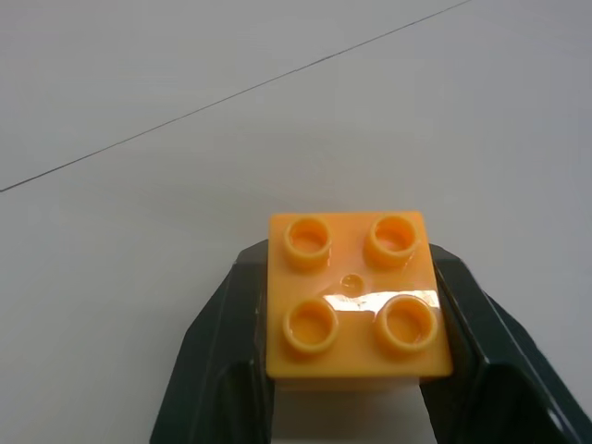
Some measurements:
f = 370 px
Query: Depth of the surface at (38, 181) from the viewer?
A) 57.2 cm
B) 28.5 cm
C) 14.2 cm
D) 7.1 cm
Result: C)
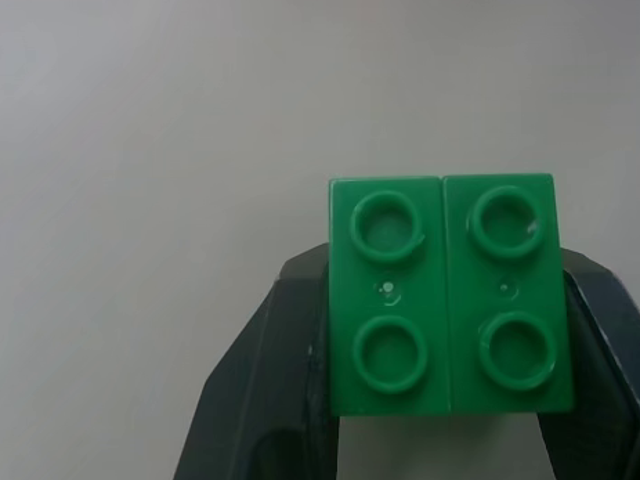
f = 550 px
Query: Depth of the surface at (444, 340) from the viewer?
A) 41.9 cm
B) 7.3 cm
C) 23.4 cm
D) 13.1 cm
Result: B)
